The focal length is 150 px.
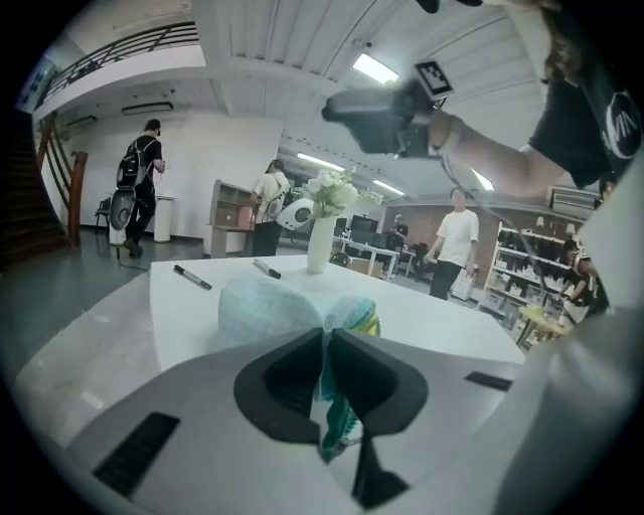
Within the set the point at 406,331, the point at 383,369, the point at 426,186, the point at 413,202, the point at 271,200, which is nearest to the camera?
the point at 383,369

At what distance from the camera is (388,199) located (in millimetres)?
4846

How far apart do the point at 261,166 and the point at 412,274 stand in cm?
456.6

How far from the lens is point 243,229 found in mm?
2013

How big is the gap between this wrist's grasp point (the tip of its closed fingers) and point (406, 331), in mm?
208

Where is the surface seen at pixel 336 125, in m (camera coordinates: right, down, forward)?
(0.230, -2.472, 2.309)

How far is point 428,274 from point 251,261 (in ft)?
14.552

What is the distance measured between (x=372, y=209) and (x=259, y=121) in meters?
4.108

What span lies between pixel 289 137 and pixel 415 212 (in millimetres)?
4193

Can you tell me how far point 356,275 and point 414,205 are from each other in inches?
197.37

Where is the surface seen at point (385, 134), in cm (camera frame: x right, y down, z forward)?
(9.3, -18.6, 18.3)

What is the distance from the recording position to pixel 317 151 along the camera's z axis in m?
3.379

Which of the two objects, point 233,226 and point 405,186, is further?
point 405,186

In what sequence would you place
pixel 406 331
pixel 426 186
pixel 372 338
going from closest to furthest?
pixel 372 338 → pixel 406 331 → pixel 426 186

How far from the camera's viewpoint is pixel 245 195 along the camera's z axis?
2.111 m

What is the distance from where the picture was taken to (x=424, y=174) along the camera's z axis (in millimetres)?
3160

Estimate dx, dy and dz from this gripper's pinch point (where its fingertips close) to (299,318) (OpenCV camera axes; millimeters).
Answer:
(-29, -2, 11)

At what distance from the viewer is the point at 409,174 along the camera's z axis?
3.427 metres

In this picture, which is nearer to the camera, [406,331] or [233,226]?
[406,331]

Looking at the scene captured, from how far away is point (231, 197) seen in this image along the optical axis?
1927 mm

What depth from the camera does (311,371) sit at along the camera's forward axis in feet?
0.294

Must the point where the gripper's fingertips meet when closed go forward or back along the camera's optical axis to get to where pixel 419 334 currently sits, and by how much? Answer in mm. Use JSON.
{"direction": "forward", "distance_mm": 124}

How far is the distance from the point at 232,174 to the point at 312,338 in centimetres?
317.5

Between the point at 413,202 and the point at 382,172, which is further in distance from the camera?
the point at 413,202

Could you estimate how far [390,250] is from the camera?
289.0 centimetres

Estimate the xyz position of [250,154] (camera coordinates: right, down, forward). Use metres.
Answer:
(-1.377, -1.914, 2.343)

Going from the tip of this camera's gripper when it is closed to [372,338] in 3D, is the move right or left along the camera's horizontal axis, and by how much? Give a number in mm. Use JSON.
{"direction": "right", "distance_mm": 24}
